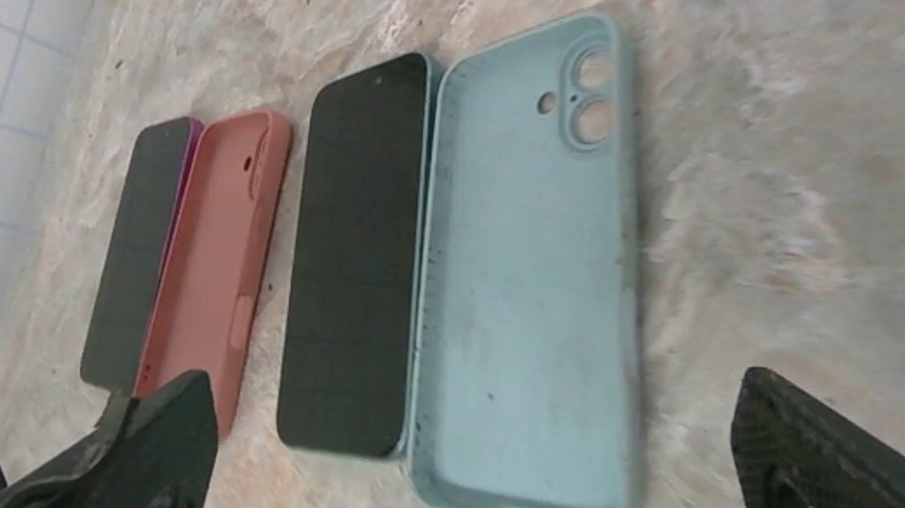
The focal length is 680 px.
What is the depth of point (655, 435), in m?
0.172
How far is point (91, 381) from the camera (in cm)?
36.1
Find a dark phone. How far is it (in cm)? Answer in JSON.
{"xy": [134, 254], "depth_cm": 36.8}
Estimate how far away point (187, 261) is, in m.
0.341
